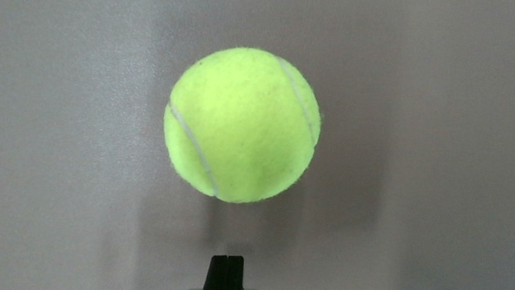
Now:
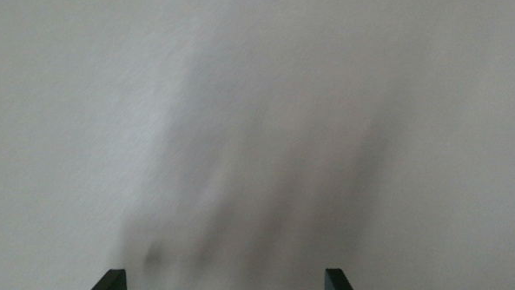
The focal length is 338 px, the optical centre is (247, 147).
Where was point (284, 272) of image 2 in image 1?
out of view
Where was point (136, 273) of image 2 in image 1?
[89, 3]
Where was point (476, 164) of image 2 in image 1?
out of view
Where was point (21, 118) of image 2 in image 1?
out of view
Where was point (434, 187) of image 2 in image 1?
out of view
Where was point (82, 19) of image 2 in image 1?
out of view
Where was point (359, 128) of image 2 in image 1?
out of view
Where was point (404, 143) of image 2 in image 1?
out of view
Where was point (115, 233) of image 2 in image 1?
out of view
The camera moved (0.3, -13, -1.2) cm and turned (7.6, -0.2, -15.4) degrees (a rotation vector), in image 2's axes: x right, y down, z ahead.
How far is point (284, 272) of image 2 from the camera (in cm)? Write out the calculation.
Match in image 1: out of view, so can't triangulate
Depth ≈ 18.3 cm
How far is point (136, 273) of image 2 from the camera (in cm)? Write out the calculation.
Match in image 1: (89, 3)
Lens distortion: small
Corrected for the turn = (89, 3) rotated by (-7.6, 0.2, 15.4) degrees = (134, 19)
Disparity in y = 19 − 273 = -254 px
Pixels from centre = 19 − 147 = -128 px
Depth = (focal length × move down − pixels from centre × move ahead) / disparity = (338 × (-13) − (-128) × (-1.2)) / (-254) = (-4394 − 153.6) / (-254) = -4547.6 / (-254) = 17.9 cm
